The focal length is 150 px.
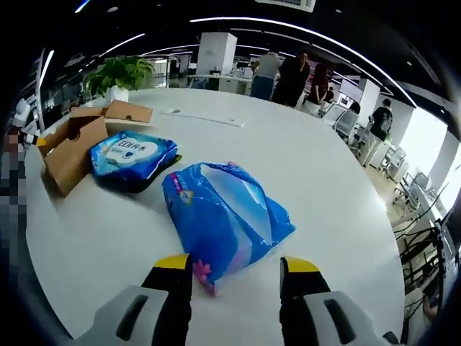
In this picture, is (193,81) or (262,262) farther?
(193,81)

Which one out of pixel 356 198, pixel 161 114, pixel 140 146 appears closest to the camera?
pixel 140 146

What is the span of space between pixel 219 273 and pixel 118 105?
1.128 ft

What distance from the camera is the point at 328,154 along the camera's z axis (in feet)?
1.304

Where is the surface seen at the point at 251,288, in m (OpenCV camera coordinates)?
(0.016, 0.103, 0.128)

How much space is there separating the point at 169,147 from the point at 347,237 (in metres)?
0.320

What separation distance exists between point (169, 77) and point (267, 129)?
20.608 ft

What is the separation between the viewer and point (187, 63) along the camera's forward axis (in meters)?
4.120

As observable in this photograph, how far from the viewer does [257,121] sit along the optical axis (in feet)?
1.578

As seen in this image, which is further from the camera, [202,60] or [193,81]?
[202,60]

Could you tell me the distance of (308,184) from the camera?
26.7 centimetres

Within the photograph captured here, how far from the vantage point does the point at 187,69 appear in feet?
14.128

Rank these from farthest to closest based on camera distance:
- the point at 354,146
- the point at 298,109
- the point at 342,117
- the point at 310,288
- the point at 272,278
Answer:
the point at 354,146 > the point at 298,109 > the point at 342,117 > the point at 272,278 > the point at 310,288

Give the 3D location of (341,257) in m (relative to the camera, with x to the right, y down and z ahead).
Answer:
(0.148, 0.101, 0.160)

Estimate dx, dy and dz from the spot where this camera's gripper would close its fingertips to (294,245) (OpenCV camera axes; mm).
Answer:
(62, 18, 44)

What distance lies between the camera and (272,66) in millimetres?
1979

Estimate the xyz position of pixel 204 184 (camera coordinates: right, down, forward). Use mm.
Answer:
(-27, -2, 133)

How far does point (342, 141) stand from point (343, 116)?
2394mm

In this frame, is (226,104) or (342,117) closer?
(226,104)

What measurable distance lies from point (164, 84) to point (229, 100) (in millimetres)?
5697

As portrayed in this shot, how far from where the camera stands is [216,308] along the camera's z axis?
0.353 feet

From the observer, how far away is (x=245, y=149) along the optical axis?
0.322 m

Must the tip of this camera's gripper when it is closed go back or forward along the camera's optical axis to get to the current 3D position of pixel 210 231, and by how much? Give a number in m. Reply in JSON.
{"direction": "back", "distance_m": 0.018}

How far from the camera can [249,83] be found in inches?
110.31

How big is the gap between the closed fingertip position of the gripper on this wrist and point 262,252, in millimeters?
25

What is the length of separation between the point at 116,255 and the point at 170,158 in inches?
6.41

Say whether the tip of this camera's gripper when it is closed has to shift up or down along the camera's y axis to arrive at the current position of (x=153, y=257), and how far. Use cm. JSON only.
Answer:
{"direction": "down", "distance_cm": 2.1}
